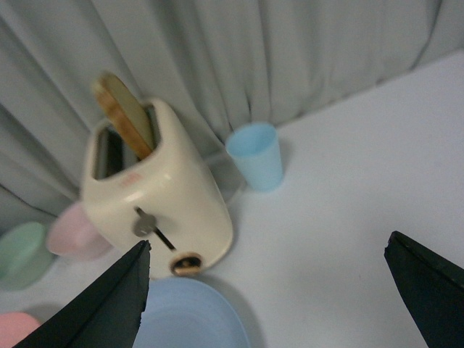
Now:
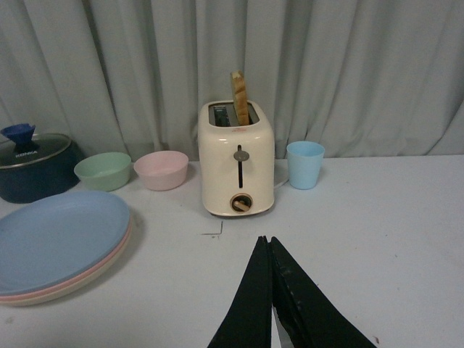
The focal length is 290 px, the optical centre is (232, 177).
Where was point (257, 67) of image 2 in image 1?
[138, 51]
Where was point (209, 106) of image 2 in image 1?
[98, 131]
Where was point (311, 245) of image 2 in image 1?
[297, 293]
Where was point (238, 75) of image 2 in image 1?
[99, 88]
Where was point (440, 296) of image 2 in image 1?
out of view
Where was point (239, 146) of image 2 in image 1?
[138, 209]
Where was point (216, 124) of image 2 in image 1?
[106, 168]
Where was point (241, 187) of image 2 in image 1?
[173, 250]
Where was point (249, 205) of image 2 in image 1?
[197, 263]
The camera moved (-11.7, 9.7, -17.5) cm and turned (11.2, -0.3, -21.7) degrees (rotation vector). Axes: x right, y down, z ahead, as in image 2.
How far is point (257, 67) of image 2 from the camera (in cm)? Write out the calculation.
In image 1: (138, 51)
Lens distortion: small
With the camera's turn undone = (138, 51) rotated by (-11.2, 0.3, 21.7) degrees = (185, 90)
Shift in x = 185 - 257 = -72 px
Pixels from centre = 185 - 232 = -47 px
Depth = (focal length * move right - pixels from centre * move ahead) / shift = (290 * (-11.7) - (-47) * (-17.5)) / (-72) = (-3393 - 822.5) / (-72) = -4215.5 / (-72) = 58.5 cm
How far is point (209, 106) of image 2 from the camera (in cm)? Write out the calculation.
In image 1: (98, 131)
Lens distortion: small
With the camera's turn undone = (98, 131) rotated by (-11.2, 0.3, 21.7) degrees = (119, 142)
Shift in x = 119 - 209 = -90 px
Pixels from centre = 119 - 232 = -113 px
Depth = (focal length * move right - pixels from centre * move ahead) / shift = (290 * (-11.7) - (-113) * (-17.5)) / (-90) = (-3393 - 1977.5) / (-90) = -5370.5 / (-90) = 59.7 cm
